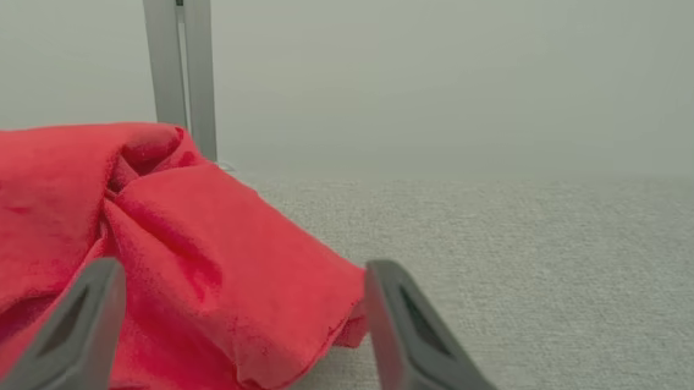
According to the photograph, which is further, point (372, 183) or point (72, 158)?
point (372, 183)

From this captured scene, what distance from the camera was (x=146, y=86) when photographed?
2.341ft

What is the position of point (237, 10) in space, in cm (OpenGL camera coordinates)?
(-12.3, 20.9, -68.5)

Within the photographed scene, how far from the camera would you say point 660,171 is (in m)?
0.805

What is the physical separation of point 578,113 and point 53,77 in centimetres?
62.4

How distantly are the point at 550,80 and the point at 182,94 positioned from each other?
1.385ft

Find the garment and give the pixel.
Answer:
(125, 303)

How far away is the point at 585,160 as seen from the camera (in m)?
0.794

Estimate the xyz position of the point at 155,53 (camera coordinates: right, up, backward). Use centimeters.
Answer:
(-22.4, 16.9, -69.8)

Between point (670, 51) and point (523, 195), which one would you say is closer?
point (523, 195)

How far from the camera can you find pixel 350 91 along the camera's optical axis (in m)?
0.736

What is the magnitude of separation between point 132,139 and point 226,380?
0.098 metres

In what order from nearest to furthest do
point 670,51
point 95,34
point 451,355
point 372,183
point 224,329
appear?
point 451,355, point 224,329, point 372,183, point 95,34, point 670,51

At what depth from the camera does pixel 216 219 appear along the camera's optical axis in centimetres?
21.4

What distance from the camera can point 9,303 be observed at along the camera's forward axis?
185 mm

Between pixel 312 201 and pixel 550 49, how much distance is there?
423 mm

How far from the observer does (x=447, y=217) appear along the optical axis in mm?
418

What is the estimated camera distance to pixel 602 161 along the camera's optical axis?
31.32 inches
